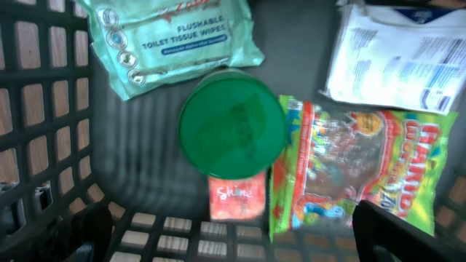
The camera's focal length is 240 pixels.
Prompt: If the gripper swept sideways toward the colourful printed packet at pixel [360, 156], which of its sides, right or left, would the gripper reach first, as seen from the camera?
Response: Left.

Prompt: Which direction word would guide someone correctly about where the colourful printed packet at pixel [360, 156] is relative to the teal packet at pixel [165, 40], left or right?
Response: Right.

